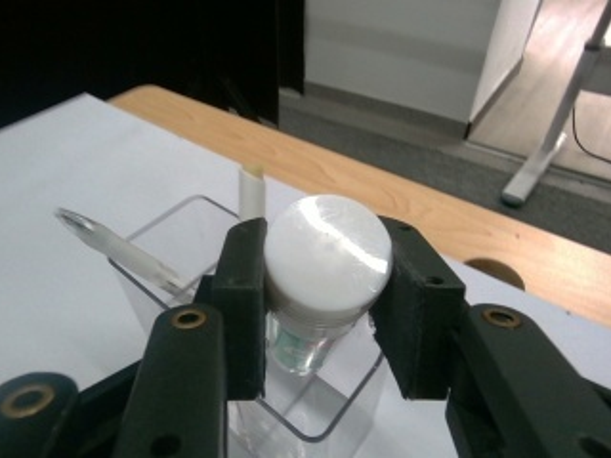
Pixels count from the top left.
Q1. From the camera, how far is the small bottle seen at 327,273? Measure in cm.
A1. Approximately 8.7 centimeters.

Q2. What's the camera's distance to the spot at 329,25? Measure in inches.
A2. Around 66.9 inches.

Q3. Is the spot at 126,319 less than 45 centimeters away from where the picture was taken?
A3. yes

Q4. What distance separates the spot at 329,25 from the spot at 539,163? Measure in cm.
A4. roughly 95.8 centimeters

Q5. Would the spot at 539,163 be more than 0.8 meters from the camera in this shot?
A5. yes

